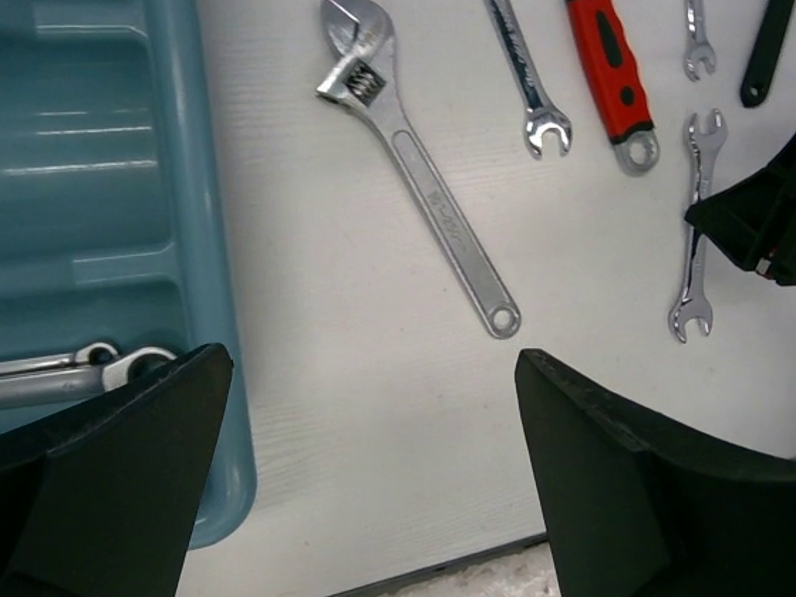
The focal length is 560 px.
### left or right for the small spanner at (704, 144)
right

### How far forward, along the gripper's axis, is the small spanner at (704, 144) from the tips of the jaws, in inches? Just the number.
10.6

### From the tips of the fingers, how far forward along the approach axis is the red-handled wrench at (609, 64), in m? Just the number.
0.276

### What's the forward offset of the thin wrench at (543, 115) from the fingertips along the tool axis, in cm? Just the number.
25.3

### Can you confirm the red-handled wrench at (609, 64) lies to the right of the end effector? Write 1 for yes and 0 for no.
1

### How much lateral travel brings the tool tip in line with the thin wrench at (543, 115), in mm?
106 to the right

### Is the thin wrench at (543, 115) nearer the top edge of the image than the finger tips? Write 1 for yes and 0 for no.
1

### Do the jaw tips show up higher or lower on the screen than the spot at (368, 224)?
lower

